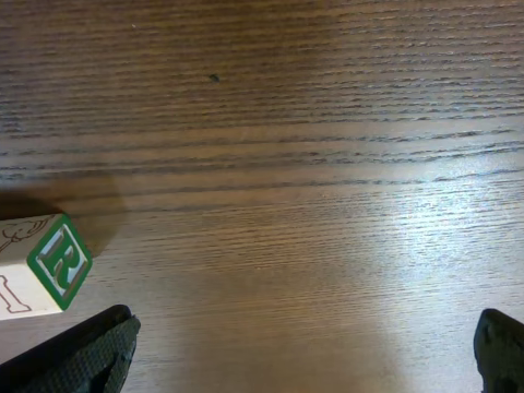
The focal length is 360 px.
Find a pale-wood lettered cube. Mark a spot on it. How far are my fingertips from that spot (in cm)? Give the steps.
Where the fingertips would meet: pixel (302, 325), depth: about 9.5 cm
Pale-wood lettered cube: pixel (24, 257), depth: about 12.6 cm
Ahead = object depth - fingertip depth = 12.6 - 9.5 = 3.1 cm
Right of the fingertips: about -10.0 cm
Down from the fingertips: about -1.3 cm
Straight-line distance = sqrt(ahead^2 + right^2 + down^2) = sqrt(3.1^2 + (-10.0)^2 + (-1.3)^2) = 10.5 cm
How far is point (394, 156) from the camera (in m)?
0.146
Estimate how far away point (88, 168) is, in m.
0.139
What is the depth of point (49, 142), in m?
0.132
